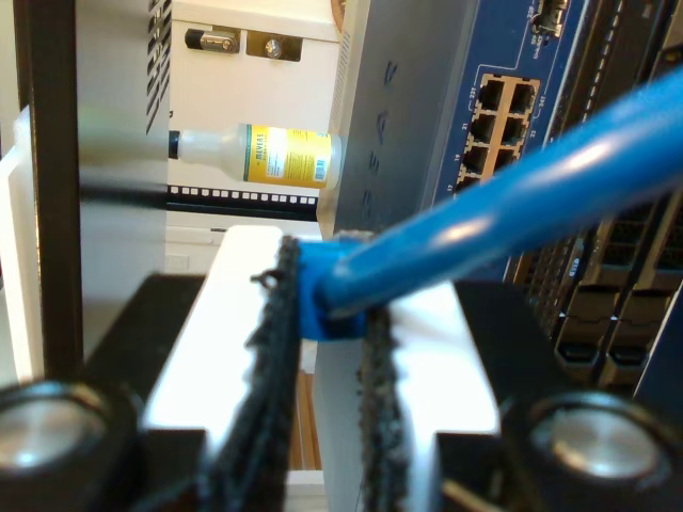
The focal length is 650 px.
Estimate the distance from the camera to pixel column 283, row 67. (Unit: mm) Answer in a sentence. The camera is separated from pixel column 283, row 67 by 2867mm.
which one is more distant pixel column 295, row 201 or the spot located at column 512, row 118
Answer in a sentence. Of pixel column 295, row 201 and the spot located at column 512, row 118, the one with the larger depth is pixel column 295, row 201.
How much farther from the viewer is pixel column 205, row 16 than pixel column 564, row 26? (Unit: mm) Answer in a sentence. Compared with pixel column 564, row 26, pixel column 205, row 16 is farther from the lens by 2508mm.
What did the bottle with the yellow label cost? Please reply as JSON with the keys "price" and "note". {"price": null, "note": "The photo doesn't show what the bottle cost, so I can't tell."}
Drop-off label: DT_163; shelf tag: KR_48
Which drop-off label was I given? The drop-off label is DT_163.
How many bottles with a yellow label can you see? Just one
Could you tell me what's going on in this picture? A gripper holds a glossy blue rod-like object in front of rack-style electronics with a panel of ports, and a bottle with a yellow label is in the background.
